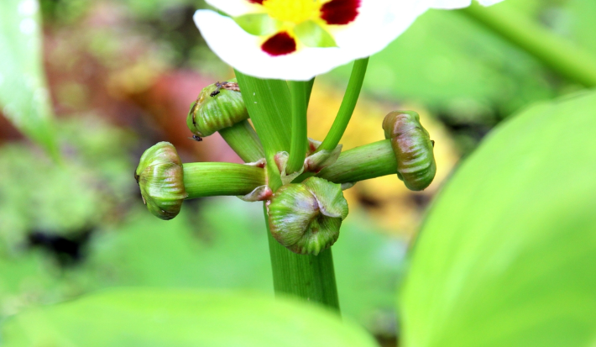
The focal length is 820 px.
Operator: Please report the distance between the lens and the ridged green pod at pixel [307, 215]. (in centimeters) A rough figure will do.
Robot: around 15 cm
Operator: Distance of the thick green stem at pixel [278, 140] from the lens? (in centimeters) A rough figure will do.
Robot: around 16 cm
Operator: Depth to the green flower stalk at pixel [193, 181], please. (in centimeters) A rough figure will do.
Robot: around 16 cm
